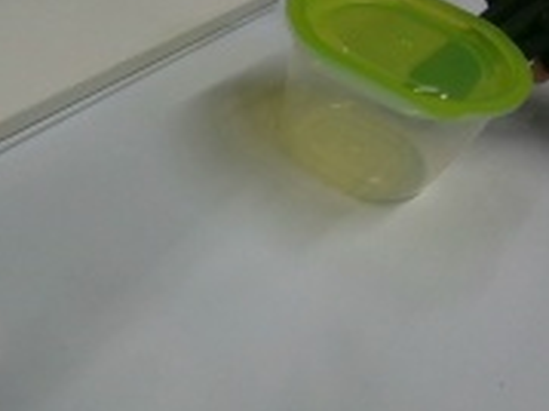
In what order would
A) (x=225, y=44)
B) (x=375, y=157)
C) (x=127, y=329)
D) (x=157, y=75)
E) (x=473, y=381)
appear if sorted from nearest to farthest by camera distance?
1. (x=127, y=329)
2. (x=473, y=381)
3. (x=375, y=157)
4. (x=157, y=75)
5. (x=225, y=44)

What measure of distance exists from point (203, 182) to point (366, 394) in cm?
10.8

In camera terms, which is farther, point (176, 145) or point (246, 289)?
point (176, 145)

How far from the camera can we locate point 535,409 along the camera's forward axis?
0.236m

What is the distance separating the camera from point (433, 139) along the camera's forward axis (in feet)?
0.908

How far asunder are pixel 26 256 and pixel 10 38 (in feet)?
0.385

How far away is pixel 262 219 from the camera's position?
0.269 meters

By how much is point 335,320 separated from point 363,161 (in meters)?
0.077

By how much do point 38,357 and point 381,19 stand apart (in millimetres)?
223

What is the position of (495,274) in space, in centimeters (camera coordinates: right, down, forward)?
(9.1, 2.9, 28.6)

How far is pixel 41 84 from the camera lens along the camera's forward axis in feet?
0.888

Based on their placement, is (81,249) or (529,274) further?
(529,274)

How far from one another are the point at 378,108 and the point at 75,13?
0.153m

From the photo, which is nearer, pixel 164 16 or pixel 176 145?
pixel 176 145

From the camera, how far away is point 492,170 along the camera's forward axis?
1.140 ft

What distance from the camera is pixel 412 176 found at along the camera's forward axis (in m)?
0.292

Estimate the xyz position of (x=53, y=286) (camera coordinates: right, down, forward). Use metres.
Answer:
(-0.073, 0.027, 0.213)

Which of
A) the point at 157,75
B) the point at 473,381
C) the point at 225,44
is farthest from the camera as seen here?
the point at 225,44

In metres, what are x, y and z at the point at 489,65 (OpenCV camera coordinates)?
(0.094, -0.061, 0.311)

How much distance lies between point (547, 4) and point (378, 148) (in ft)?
0.388

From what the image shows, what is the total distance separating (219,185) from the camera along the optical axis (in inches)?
10.88

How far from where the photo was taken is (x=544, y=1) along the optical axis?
0.332 m

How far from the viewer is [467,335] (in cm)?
25.4
